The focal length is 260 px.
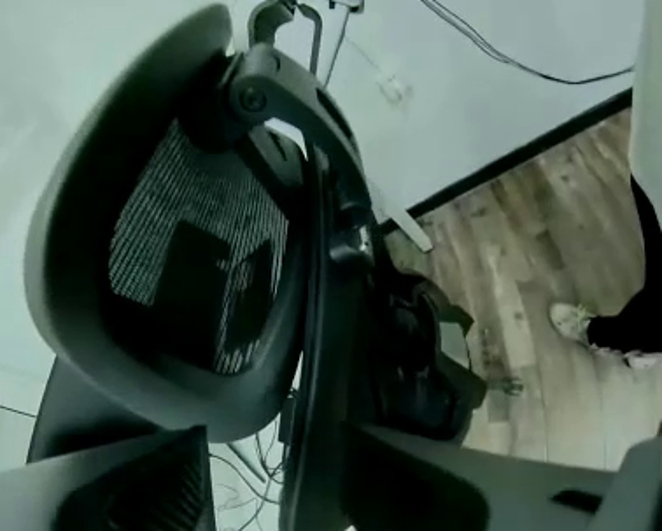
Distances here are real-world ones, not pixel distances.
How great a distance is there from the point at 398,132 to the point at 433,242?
1.863ft

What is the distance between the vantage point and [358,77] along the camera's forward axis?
820 mm

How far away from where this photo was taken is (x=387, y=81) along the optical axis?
84.0cm

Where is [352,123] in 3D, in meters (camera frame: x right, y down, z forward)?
(0.096, -0.530, 0.959)

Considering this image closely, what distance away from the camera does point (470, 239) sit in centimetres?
120.7

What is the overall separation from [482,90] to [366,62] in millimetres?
449

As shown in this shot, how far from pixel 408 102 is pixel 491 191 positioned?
0.59 metres

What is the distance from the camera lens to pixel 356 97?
87.8 centimetres

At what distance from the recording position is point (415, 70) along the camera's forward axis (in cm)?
81.4

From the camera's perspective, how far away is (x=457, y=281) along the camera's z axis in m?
1.18

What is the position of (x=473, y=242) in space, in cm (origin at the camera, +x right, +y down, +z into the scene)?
(65.1, -11.0, 119.3)

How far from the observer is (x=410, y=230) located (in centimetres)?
124.6

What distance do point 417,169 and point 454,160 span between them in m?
0.17

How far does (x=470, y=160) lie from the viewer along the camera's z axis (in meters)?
1.13

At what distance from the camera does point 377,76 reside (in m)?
0.82

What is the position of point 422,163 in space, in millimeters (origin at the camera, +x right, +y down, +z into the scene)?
(405, -438, 1138)
